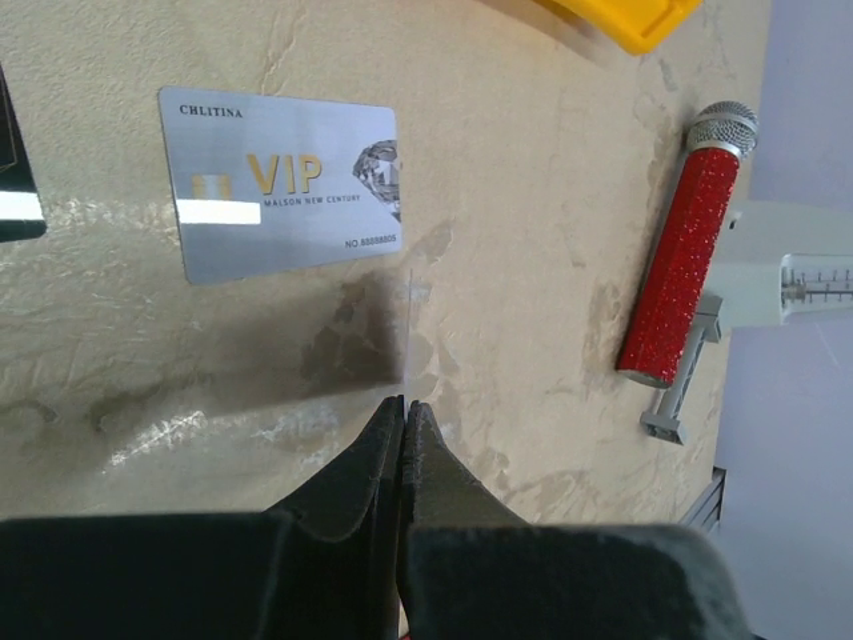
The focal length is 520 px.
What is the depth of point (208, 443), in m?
0.161
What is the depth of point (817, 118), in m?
0.560
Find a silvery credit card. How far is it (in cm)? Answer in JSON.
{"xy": [285, 183], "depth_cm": 16.7}
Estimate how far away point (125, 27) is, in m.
0.129
